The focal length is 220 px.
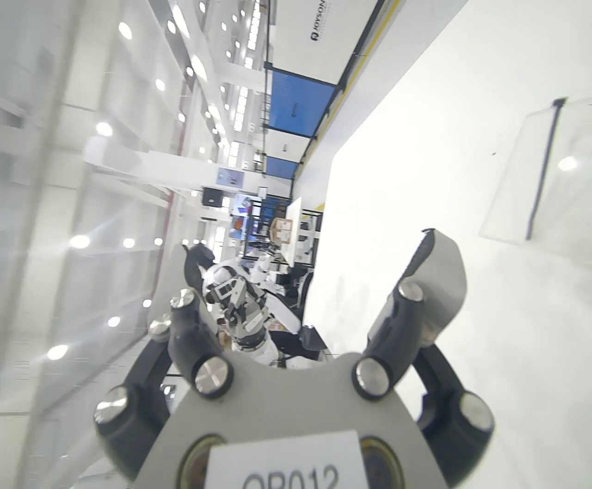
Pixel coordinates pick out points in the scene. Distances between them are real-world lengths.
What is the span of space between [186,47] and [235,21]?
4.496ft

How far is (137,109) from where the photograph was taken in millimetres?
4482

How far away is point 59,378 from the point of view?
11.034ft

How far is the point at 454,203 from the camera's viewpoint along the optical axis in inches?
9.35

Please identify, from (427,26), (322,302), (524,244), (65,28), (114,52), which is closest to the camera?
(524,244)

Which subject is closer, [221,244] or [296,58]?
[296,58]

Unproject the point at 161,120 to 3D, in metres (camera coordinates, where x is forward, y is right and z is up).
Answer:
(5.137, -3.429, 2.822)

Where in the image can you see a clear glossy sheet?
[513,186]

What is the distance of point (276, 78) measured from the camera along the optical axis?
2674 millimetres

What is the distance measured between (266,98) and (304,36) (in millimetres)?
1060

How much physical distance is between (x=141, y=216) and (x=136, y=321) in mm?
2591

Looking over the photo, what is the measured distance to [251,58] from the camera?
17.782 ft

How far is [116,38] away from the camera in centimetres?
371.5

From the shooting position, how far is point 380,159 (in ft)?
1.355

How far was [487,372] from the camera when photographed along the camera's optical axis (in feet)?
0.589

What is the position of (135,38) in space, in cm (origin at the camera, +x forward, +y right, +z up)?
(411.0, -328.2, 389.3)

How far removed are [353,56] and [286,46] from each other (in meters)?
0.743

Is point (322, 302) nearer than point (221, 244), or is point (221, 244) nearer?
point (322, 302)
